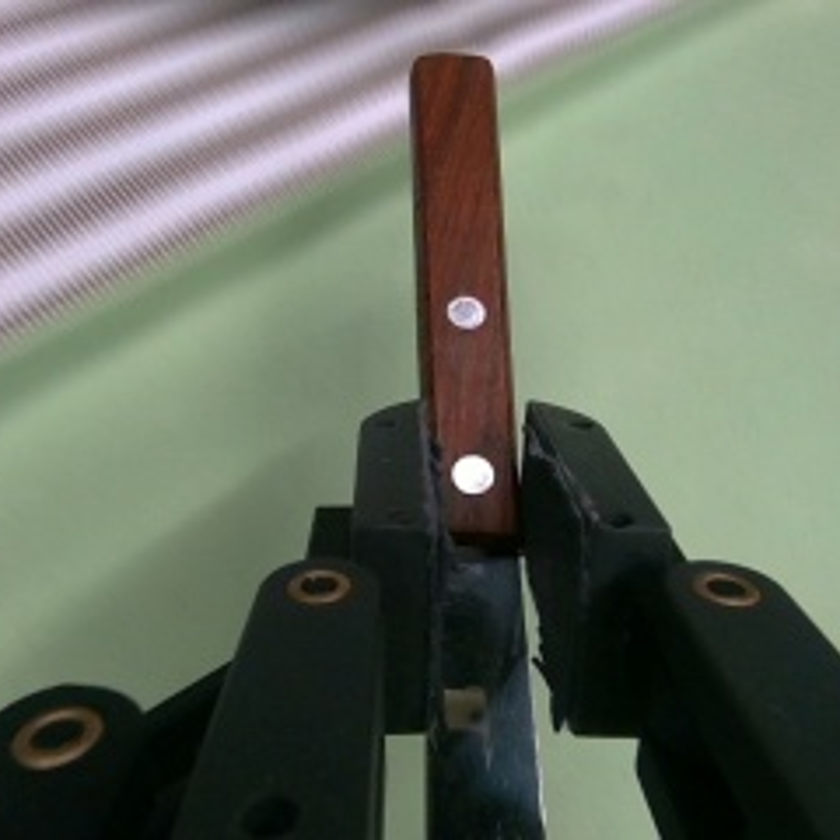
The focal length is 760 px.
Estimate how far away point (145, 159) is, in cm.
18.9
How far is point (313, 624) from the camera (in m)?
0.07
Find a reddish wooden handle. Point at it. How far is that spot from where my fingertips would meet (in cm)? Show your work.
Where the fingertips would meet: at (478, 463), depth ≈ 11.2 cm
Reddish wooden handle: at (453, 82), depth ≈ 11.8 cm
Forward = object depth - fingertip depth = 11.8 - 11.2 = 0.6 cm
Right of the fingertips ≈ -0.3 cm
Down from the fingertips ≈ -5.9 cm
Distance = sqrt(forward^2 + right^2 + down^2) = sqrt(0.6^2 + (-0.3)^2 + (-5.9)^2) = 5.9 cm
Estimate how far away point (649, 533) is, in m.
0.07
